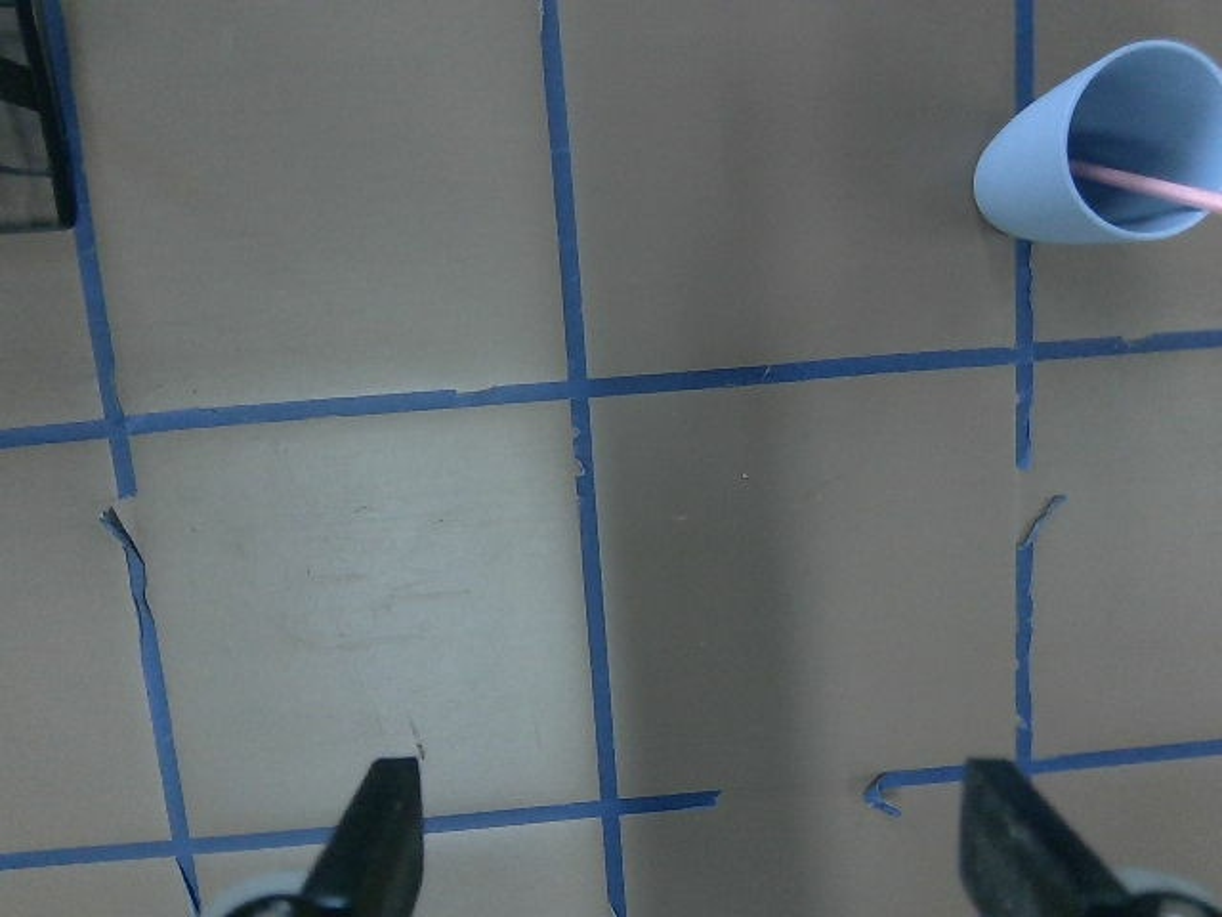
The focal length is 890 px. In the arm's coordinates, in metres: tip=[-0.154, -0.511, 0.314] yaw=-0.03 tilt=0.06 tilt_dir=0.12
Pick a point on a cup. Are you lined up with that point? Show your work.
Cup: at (1108, 144)
Spot straight below the gripper: (611, 507)
Offset right in the image ≈ 0.244 m
Offset up in the image ≈ 0.178 m
Image right, in the arm's axes = (cos(yaw), sin(yaw)) = (cos(-0.03), sin(-0.03)) = (1.000, -0.030)
Image up, in the arm's axes = (-sin(yaw), cos(yaw)) = (0.030, 1.000)
Move = offset right × image right + offset up × image up = 0.244 × (1.000, -0.030) + 0.178 × (0.030, 1.000) = (0.249, 0.171) m
Target = tip + move = (-0.154, -0.511) + (0.249, 0.171) = (0.095, -0.340) m
Length of the move = √(0.249² + 0.171²) = 0.302 m
Lined up (within 0.02 m)? 0.302 ≥ 0.02, so no
